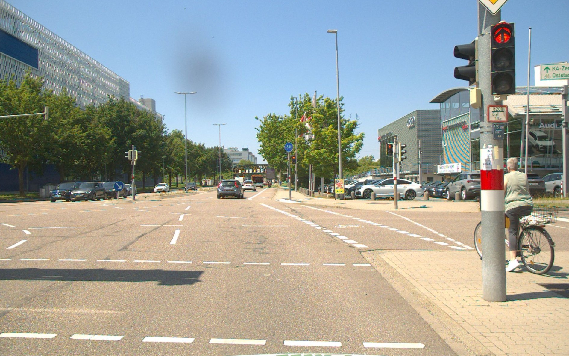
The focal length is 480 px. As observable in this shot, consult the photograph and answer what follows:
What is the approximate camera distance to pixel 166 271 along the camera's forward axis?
25.3 ft

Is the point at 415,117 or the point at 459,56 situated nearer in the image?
the point at 459,56

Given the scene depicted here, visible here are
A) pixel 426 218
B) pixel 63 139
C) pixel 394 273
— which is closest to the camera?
pixel 394 273

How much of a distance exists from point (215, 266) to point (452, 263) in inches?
161

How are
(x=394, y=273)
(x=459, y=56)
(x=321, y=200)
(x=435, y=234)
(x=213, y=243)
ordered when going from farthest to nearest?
(x=321, y=200) > (x=435, y=234) > (x=213, y=243) > (x=394, y=273) > (x=459, y=56)

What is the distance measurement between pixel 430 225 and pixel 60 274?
1073 centimetres

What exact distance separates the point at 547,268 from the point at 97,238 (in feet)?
31.3

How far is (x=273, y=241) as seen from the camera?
36.7ft

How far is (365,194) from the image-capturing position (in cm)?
3255

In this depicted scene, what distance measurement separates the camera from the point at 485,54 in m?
6.02

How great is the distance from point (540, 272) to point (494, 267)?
729 mm

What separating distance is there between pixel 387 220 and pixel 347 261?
8024 mm

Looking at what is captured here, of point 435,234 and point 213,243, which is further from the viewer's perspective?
point 435,234

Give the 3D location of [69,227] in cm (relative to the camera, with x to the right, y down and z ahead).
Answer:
(-640, 142, 1445)

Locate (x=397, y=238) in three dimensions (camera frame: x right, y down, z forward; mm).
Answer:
(2747, 1407, 11694)

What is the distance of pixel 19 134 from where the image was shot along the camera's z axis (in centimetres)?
5507

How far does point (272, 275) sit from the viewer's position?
24.2ft

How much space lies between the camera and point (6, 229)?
46.5ft

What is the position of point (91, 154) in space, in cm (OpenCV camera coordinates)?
(-2626, -305, 6600)

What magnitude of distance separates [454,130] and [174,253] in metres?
55.1

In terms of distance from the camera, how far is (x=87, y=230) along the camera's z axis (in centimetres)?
1359

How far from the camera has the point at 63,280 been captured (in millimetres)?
6926

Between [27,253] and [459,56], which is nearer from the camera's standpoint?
[459,56]
